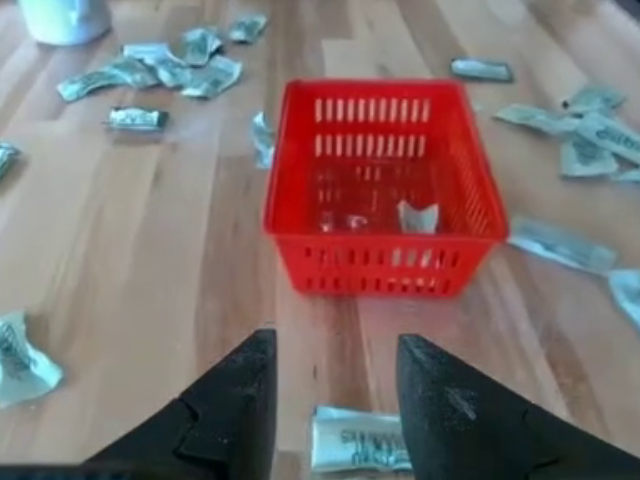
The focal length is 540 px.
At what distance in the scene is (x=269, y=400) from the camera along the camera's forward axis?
0.298ft

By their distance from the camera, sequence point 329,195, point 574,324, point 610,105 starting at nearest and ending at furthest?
1. point 574,324
2. point 329,195
3. point 610,105

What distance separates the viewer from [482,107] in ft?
1.45

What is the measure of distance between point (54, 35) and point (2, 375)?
414 mm

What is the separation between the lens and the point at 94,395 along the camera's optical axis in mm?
251

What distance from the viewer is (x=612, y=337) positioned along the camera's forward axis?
275 millimetres

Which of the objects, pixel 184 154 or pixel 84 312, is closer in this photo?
pixel 84 312

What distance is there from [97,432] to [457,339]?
7.05 inches

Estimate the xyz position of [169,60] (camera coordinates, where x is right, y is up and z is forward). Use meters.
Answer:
(-0.140, 0.166, 0.503)

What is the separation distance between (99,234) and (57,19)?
0.31 m

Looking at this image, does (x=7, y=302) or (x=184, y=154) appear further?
(x=184, y=154)

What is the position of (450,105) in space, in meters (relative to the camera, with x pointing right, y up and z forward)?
(0.083, 0.085, 0.352)

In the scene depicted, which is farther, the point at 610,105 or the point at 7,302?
the point at 610,105

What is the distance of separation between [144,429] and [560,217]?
32.8 centimetres

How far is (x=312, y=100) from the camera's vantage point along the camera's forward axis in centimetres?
36.4

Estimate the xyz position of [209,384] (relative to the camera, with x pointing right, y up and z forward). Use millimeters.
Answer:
(-17, -22, 79)

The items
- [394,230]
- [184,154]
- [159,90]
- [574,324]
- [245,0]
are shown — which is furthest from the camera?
[245,0]

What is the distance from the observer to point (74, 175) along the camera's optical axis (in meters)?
0.38

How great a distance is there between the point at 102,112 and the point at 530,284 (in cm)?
35.8

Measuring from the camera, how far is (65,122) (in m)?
0.44

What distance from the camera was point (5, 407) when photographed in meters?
0.25

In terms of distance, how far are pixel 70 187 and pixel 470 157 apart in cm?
26.8

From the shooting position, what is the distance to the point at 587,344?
27.1cm
